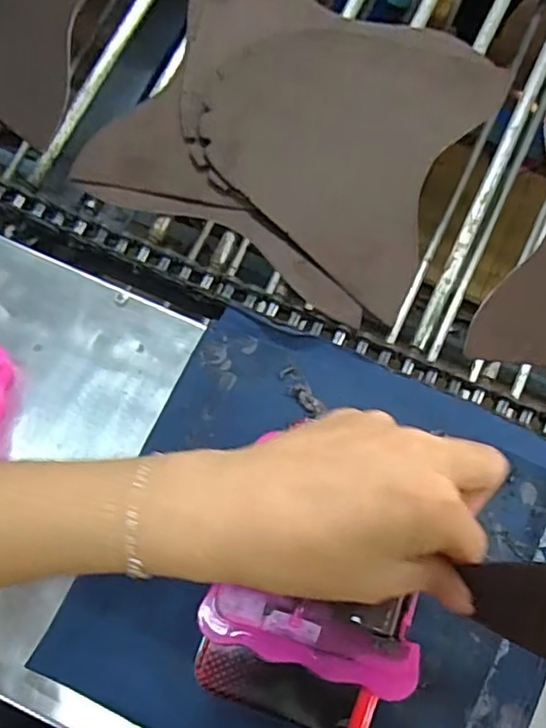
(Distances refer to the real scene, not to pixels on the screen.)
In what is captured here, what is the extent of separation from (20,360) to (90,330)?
0.06m

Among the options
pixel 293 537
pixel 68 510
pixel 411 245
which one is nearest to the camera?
pixel 293 537

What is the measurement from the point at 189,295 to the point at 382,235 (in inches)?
6.31

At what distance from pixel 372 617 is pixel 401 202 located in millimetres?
361

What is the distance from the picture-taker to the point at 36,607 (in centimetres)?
39.1

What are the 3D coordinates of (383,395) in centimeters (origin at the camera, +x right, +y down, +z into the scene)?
(8.0, 3.1, 46.6)

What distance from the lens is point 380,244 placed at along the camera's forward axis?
525 millimetres

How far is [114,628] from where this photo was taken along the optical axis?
0.39 m

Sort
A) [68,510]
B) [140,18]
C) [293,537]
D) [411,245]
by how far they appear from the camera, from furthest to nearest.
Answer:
[140,18], [411,245], [68,510], [293,537]

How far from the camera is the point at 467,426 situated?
45.2cm

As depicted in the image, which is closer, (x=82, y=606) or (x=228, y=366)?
(x=82, y=606)

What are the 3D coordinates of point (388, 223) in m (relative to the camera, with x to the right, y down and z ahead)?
(0.090, -0.100, 0.531)

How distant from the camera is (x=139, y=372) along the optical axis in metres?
0.46

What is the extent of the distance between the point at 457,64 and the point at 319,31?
0.12m

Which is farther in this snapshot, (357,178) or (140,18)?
(140,18)

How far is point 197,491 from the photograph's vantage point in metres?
0.22

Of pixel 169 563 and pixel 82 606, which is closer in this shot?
pixel 169 563

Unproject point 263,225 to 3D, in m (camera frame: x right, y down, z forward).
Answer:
(-0.009, -0.099, 0.531)

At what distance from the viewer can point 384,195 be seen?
0.54m

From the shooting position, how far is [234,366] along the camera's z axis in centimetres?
45.9

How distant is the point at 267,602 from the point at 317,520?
0.303ft

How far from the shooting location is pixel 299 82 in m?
0.58

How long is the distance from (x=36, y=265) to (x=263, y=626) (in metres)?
0.34
